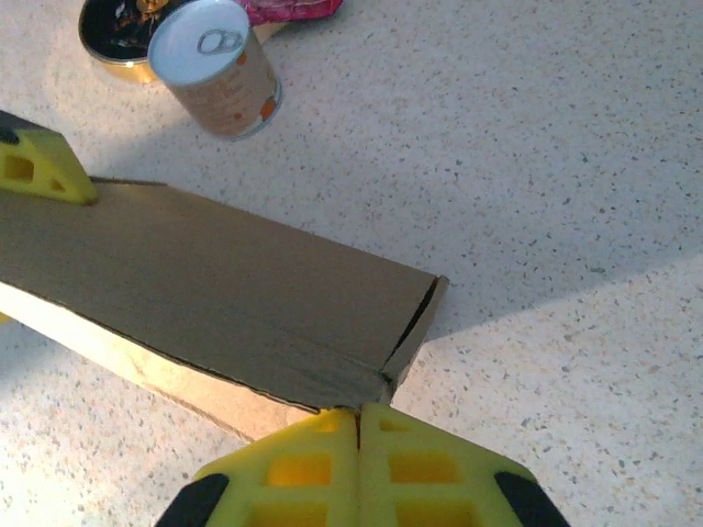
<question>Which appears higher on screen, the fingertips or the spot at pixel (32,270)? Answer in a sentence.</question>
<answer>In the 2D image, the spot at pixel (32,270) appears higher than the fingertips.</answer>
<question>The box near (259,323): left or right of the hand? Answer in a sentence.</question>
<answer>In the photo, the box near (259,323) is found to the left of the gripper.</answer>
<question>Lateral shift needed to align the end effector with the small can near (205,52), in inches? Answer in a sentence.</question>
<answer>The side offset from the fingertips to the small can near (205,52) works out to 4.0 inches left.</answer>
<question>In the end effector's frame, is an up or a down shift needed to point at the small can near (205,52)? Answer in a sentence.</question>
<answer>In the gripper's own frame, pointing straight at the small can near (205,52) requires the gripper to move up.</answer>
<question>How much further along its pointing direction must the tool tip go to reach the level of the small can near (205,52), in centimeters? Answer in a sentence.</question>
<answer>Moving straight along its axis, the tool tip reaches the level of the small can near (205,52) after 25.1 centimeters.</answer>
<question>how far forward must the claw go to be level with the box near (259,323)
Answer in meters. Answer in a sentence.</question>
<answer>In the pointing direction, the distance still to close between the jaws and the box near (259,323) is 0.045 meters.</answer>
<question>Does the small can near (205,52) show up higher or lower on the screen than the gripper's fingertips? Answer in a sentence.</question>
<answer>In the shot, the small can near (205,52) appears higher than the gripper's fingertips.</answer>
